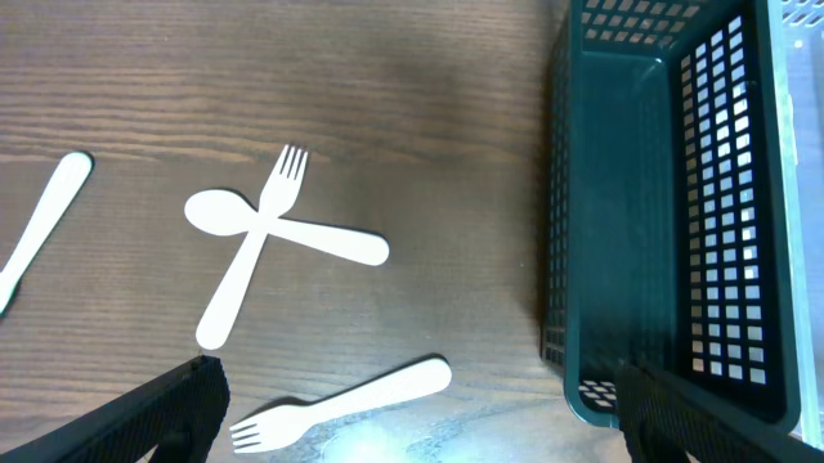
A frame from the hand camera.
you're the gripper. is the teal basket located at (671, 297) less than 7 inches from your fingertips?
No
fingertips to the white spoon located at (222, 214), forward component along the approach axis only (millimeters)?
223 millimeters
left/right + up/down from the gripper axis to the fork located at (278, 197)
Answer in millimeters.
Left: 106 millimeters and down: 46 millimeters
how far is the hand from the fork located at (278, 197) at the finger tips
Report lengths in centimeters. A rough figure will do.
26 centimeters
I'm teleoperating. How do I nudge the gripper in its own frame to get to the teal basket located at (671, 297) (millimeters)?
Right: 197 millimeters, down: 112 millimeters and forward: 193 millimeters
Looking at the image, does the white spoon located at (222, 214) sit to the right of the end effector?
No
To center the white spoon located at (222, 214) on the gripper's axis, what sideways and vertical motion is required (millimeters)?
Left: 148 millimeters and down: 56 millimeters
